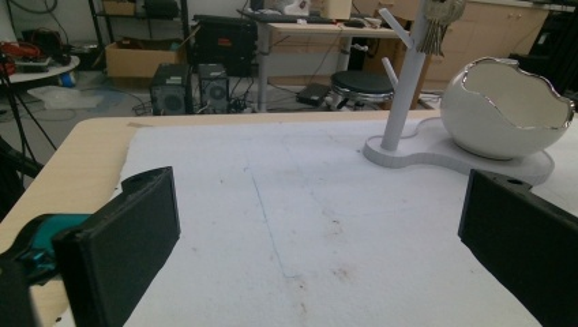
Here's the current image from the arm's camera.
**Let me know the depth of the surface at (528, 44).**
about 8.8 ft

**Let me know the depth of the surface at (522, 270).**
about 0.2 ft

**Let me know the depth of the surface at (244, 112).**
about 6.7 ft

